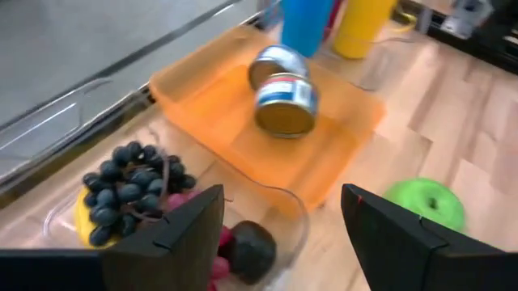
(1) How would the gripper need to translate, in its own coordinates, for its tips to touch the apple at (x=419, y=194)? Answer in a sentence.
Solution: You'd move 5.9 in right, 3.1 in down and 5.3 in forward.
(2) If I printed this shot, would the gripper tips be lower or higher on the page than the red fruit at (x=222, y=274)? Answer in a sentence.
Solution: In the shot, the gripper tips appear higher than the red fruit at (x=222, y=274).
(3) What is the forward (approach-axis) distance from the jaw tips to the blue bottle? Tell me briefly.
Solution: Something like 13.5 in.
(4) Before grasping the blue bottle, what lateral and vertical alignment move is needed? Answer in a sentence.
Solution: Move 2.2 in right and 4.4 in up.
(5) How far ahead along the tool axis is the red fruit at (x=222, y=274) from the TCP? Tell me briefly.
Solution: 2.9 in.
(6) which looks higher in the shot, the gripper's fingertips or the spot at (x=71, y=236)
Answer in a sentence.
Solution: The gripper's fingertips are higher in the shot.
